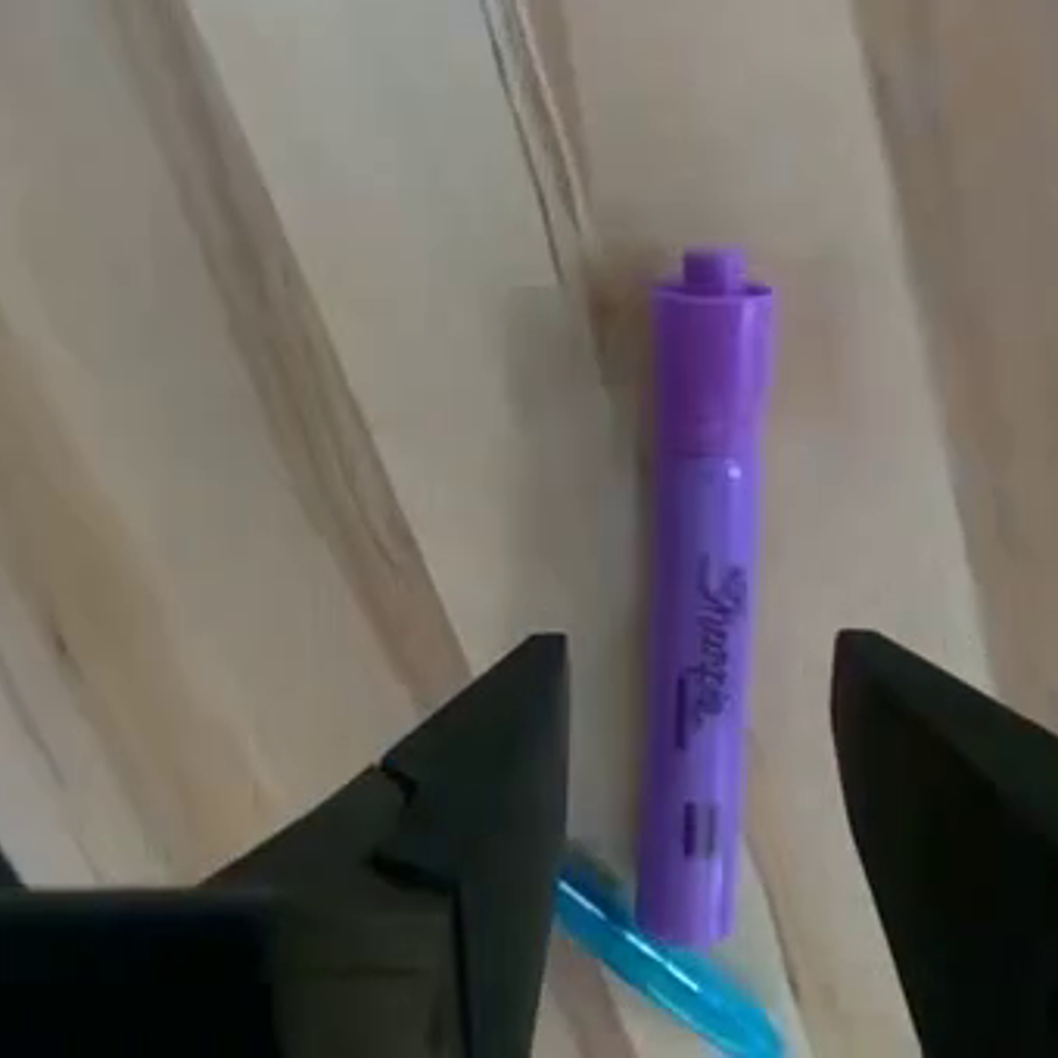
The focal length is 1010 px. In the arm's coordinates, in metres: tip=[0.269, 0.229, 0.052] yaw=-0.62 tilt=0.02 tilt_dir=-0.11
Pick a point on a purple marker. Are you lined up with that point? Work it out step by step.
Purple marker: at (704, 611)
Spot straight below the gripper: (677, 515)
Error right in the picture ≈ 0.004 m
Error up in the picture ≈ -0.017 m
Picture right, in the arm's axes = (cos(yaw), sin(yaw)) = (cos(-0.62), sin(-0.62)) = (0.814, -0.581)
Picture up, in the arm's axes = (-sin(yaw), cos(yaw)) = (0.581, 0.814)
Move = error right × picture right + error up × picture up = 0.004 × (0.814, -0.581) + (-0.017) × (0.581, 0.814) = (-0.007, -0.016) m
Target = tip + move = (0.269, 0.229) + (-0.007, -0.016) = (0.262, 0.213) m
Length of the move = √((-0.007)² + (-0.016)²) = 0.017 m
Lined up (within 0.02 m)? 0.017 < 0.02, so yes
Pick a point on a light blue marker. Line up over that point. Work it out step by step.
Light blue marker: at (661, 966)
Spot straight below the gripper: (677, 515)
Error right in the picture ≈ -0.001 m
Error up in the picture ≈ -0.094 m
Picture right, in the arm's axes = (cos(yaw), sin(yaw)) = (cos(-0.62), sin(-0.62)) = (0.814, -0.581)
Picture up, in the arm's axes = (-sin(yaw), cos(yaw)) = (0.581, 0.814)
Move = error right × picture right + error up × picture up = -0.001 × (0.814, -0.581) + (-0.094) × (0.581, 0.814) = (-0.055, -0.076) m
Target = tip + move = (0.269, 0.229) + (-0.055, -0.076) = (0.214, 0.153) m
Length of the move = √((-0.055)² + (-0.076)²) = 0.094 m
Lined up before moving (within 0.02 m)? 0.094 ≥ 0.02, so no
